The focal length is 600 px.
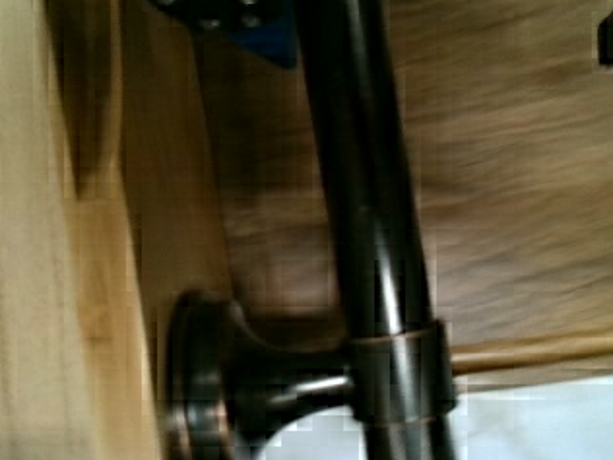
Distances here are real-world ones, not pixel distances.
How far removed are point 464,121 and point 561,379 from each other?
9.7 centimetres

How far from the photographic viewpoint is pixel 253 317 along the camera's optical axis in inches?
8.33

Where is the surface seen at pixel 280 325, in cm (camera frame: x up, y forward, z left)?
(-3.3, 21.1, 0.9)

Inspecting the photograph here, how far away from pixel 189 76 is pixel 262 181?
0.043m

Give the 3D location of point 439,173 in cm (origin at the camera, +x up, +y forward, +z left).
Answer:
(2.0, 20.9, -4.7)

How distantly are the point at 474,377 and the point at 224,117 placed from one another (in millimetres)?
127

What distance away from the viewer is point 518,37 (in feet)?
0.686

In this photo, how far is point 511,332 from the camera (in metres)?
0.207

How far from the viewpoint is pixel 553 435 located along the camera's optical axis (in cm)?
21.9

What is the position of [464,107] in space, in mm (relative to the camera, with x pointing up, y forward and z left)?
(43, 210, -56)

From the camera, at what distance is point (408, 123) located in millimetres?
211

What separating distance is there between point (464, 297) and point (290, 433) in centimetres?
8.2

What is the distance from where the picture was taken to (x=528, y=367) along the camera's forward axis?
0.678 feet

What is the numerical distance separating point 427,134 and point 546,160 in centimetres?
4.2

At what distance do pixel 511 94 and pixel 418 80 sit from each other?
0.108ft

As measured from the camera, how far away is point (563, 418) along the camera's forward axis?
0.718 ft

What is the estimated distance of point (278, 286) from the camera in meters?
0.212

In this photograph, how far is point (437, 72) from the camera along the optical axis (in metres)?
0.211
